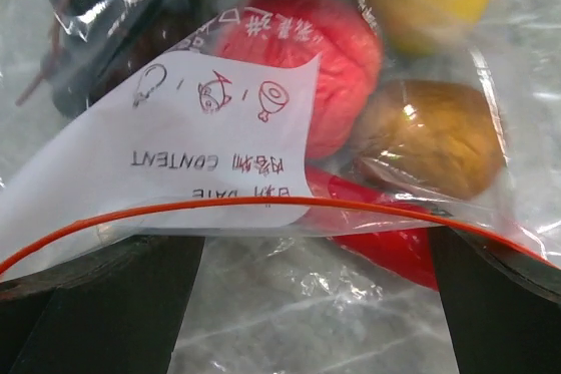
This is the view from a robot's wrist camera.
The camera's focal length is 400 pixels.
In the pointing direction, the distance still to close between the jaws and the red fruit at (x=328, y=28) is 0.049 metres.
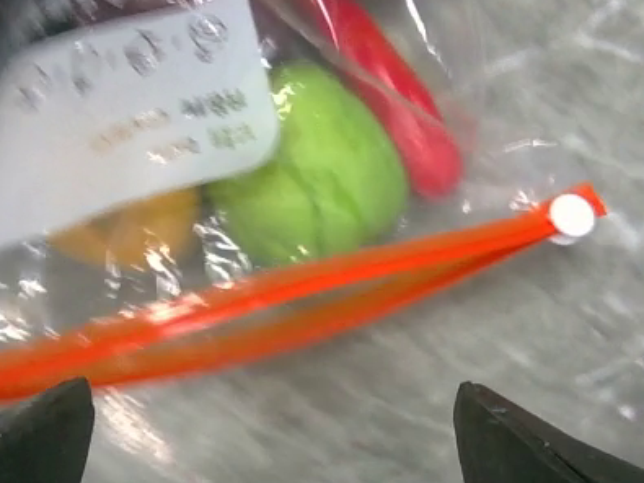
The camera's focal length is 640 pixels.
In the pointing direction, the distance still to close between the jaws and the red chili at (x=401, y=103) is 0.130 metres.
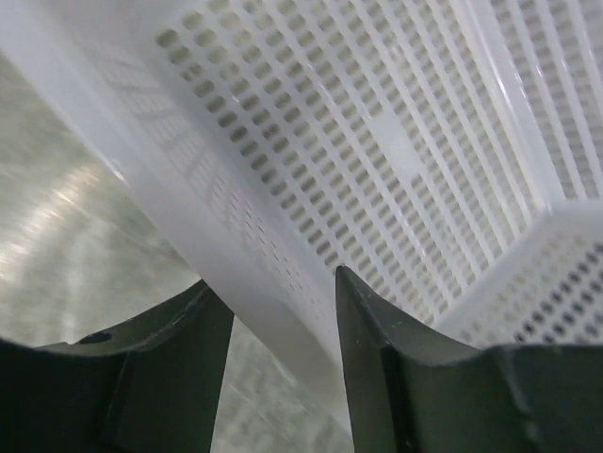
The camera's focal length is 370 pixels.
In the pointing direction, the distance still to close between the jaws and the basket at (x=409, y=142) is 0.114 metres.
